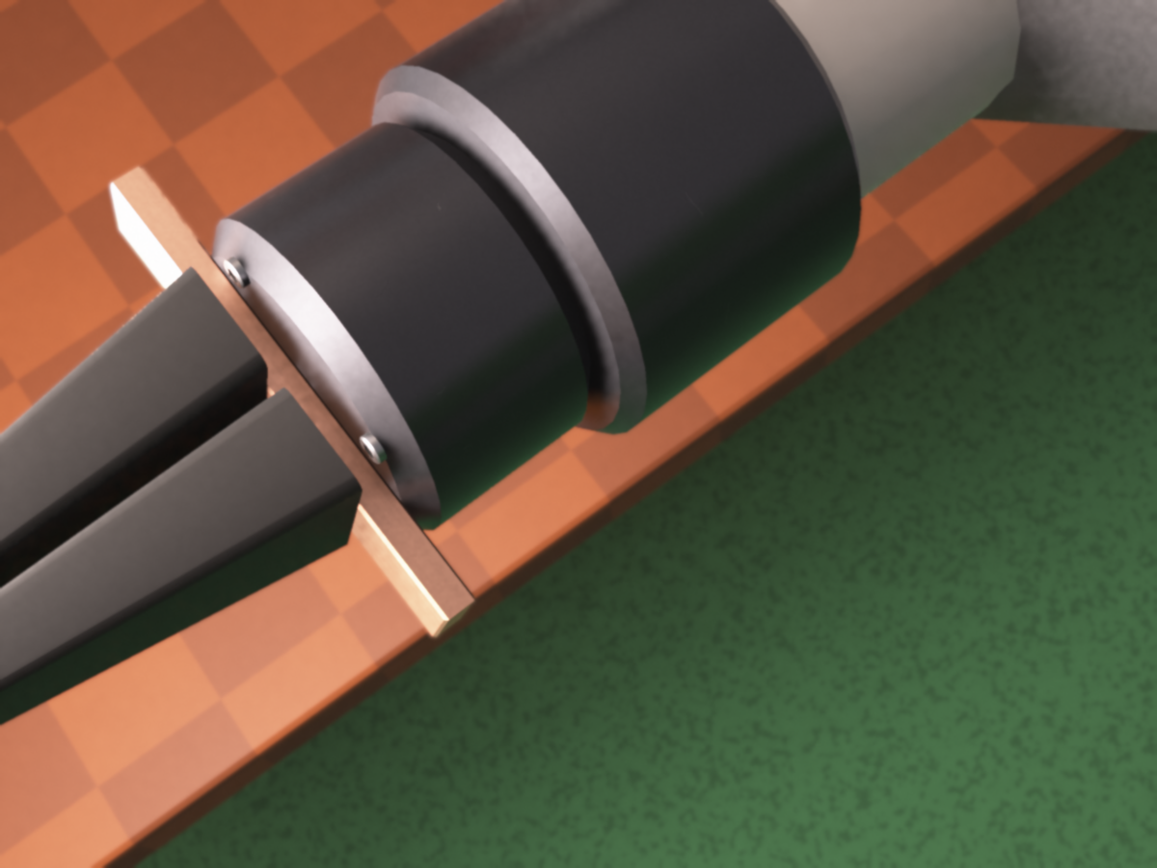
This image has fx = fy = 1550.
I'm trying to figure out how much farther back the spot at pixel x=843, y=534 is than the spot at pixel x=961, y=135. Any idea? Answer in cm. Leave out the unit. 62.2
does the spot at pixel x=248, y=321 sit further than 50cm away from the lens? no
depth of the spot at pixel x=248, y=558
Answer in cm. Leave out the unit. 22.7
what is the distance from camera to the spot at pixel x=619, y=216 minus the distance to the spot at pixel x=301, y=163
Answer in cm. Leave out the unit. -42.6
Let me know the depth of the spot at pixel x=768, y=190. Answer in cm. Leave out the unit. 24.4
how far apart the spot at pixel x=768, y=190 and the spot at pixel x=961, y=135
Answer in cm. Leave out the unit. 42.5
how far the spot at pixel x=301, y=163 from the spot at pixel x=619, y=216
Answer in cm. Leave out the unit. 45.1
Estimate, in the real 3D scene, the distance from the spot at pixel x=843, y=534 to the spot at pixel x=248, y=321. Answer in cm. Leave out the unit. 105.9
